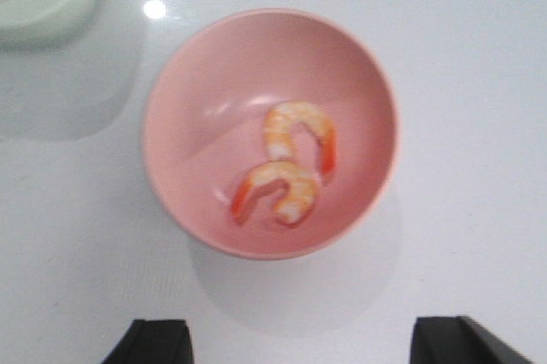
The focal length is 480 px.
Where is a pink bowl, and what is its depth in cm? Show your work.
Position in the image: (186, 137)
Edge pixels: (207, 243), (332, 25)
Span in pixels = sqrt((332 - 207)^2 + (243 - 25)^2) = 251 px
Physical span ≈ 14.1 cm
Distance from the camera = focal length * physical span / span in pixels = 480 * 14.1 / 251 = 27.0 cm
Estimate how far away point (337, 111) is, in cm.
30.3
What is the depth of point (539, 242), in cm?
31.9
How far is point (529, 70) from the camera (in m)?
0.339
